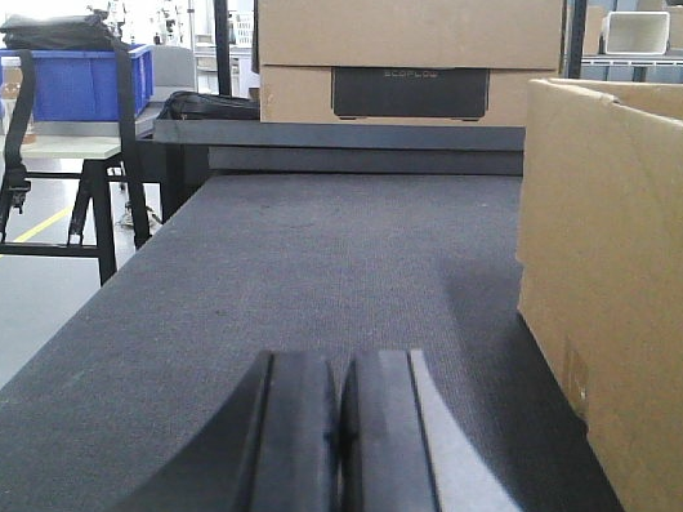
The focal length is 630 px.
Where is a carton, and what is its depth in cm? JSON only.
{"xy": [355, 49], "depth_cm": 97.3}
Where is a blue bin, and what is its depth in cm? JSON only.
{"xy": [76, 83], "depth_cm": 149.6}
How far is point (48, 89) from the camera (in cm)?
148.9
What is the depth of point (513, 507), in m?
0.069
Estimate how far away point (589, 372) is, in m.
0.360
